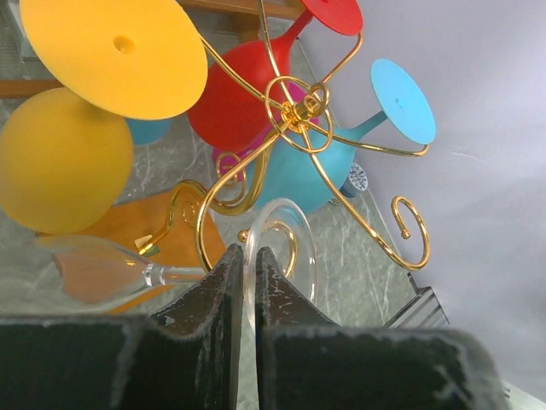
distance camera the point at (122,107)
Give it in inches. Digits only. Answer: 5.4
Of the point at (41,270) and the point at (439,314), which one is farther from the camera? Answer: point at (439,314)
For this photo, is the point at (213,302) or the point at (415,225) closer to the camera? Answer: point at (213,302)
Can you tell how far the point at (136,44) is from the camera in inches? Digits only. Answer: 6.0
